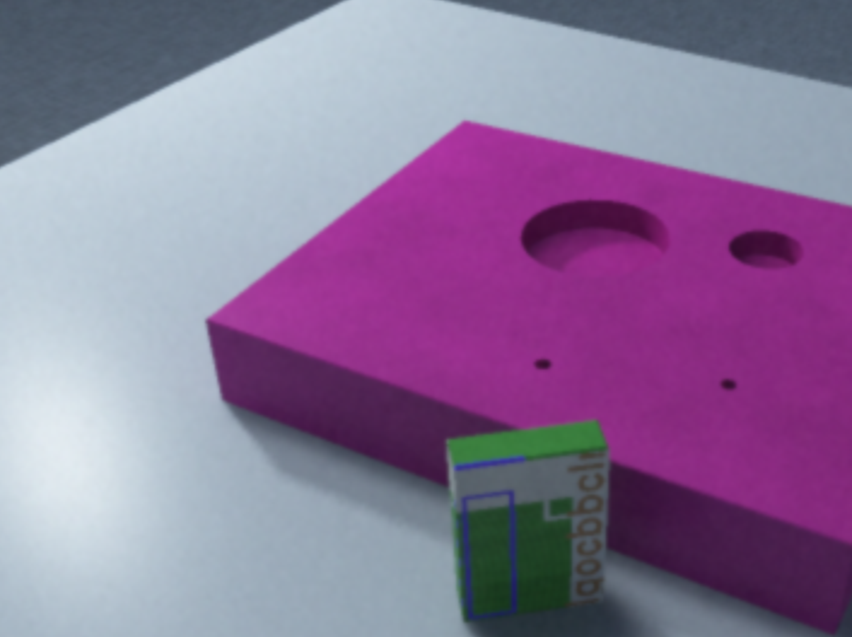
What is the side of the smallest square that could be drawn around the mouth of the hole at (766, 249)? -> ~2.6 cm
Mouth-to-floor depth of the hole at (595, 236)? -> ~1.3 cm
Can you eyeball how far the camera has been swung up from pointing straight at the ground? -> ~55 deg
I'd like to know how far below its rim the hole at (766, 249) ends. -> ~1.0 cm
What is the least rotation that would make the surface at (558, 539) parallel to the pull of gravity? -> ~0 deg
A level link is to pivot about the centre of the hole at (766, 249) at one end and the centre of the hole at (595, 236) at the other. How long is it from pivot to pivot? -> ~6.1 cm
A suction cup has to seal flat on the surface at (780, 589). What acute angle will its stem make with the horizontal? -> ~0 deg
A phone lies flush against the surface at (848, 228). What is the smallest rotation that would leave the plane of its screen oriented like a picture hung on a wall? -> ~90 deg
